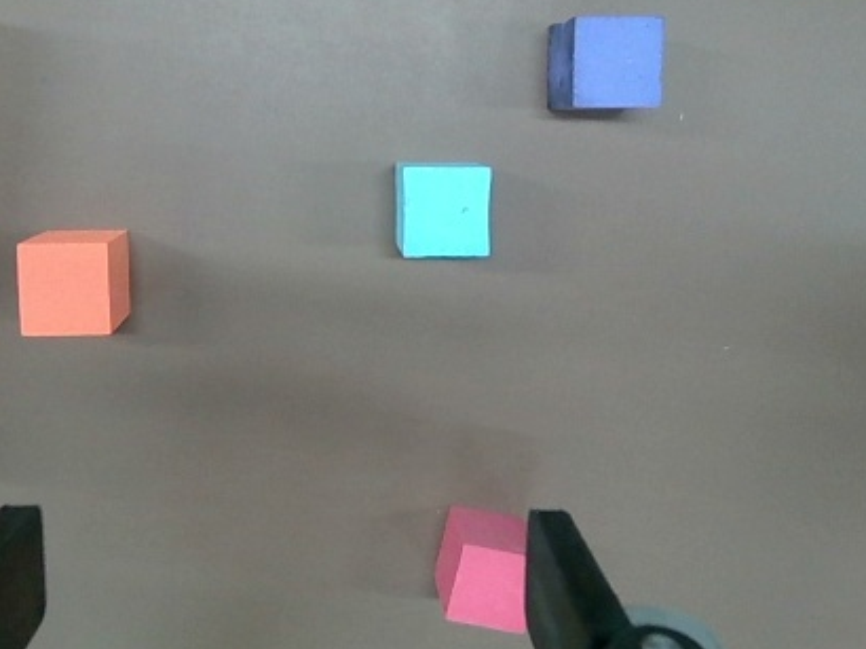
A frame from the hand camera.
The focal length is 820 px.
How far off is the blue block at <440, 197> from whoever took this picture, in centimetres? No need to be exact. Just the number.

54

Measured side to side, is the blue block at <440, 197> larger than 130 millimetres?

Nope.

